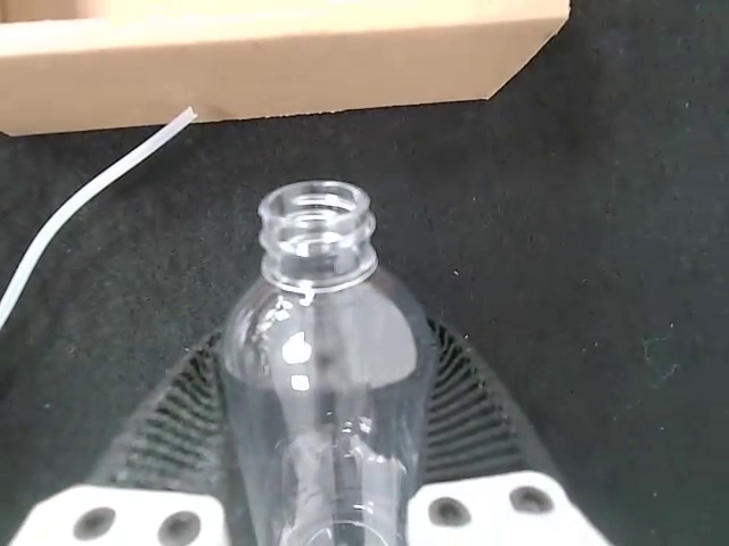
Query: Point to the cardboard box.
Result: x=286, y=57
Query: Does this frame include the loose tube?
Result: yes
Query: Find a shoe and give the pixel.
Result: can't see any shoe
